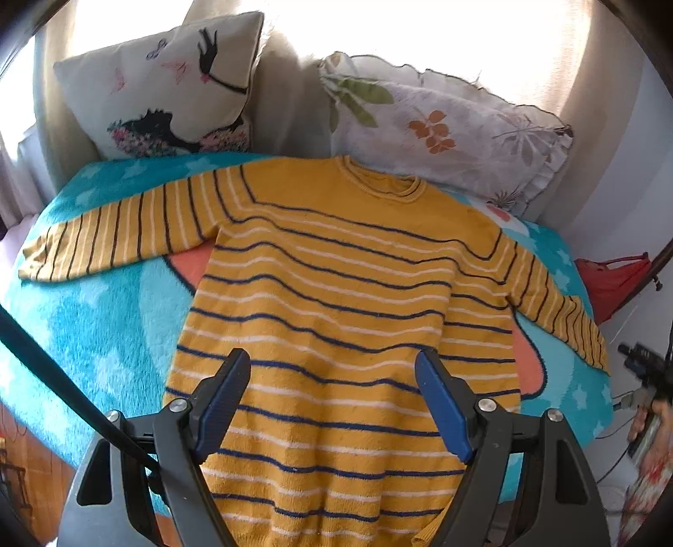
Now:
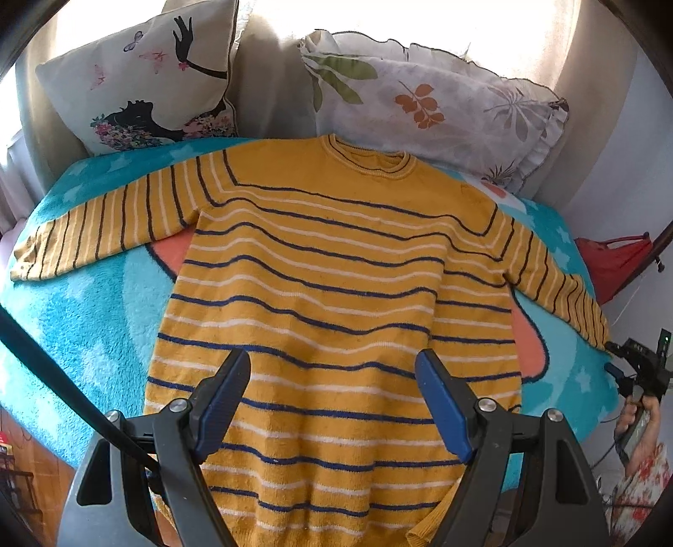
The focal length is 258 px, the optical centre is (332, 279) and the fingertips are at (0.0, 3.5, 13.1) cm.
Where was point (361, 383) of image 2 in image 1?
[376, 398]
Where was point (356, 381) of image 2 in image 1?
[370, 396]
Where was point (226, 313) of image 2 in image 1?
[247, 329]
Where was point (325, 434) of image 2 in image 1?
[341, 445]
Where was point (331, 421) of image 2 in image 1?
[346, 433]
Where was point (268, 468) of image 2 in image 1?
[286, 476]
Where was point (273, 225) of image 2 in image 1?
[292, 245]
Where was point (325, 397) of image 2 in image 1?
[341, 411]
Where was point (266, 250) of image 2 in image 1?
[286, 270]
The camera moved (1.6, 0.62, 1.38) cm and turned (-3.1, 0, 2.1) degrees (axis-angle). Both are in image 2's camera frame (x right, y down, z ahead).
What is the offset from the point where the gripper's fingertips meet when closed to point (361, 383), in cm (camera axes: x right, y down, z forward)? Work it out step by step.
Same point in image 1: (376, 398)
Lens distortion: too large to triangulate
Depth ≈ 17.8 cm
Right of the camera ≈ 2.2 cm
Down from the camera ≈ 7.7 cm
From the fingertips = (right, down, depth) − fingertips = (2.2, 7.7, 17.8) − (0.0, 3.5, 13.1) = (2.2, 4.2, 4.7) cm
Would the fingertips close on that exact spot? no
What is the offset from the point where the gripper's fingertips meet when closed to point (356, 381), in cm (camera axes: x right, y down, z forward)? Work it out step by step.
Same point in image 1: (370, 396)
Lens distortion: too large to triangulate
Depth ≈ 18.1 cm
Right of the camera ≈ 1.7 cm
Down from the camera ≈ 7.6 cm
From the fingertips = (right, down, depth) − fingertips = (1.7, 7.6, 18.1) − (0.0, 3.5, 13.1) = (1.7, 4.1, 5.0) cm
Would the fingertips close on that exact spot? no
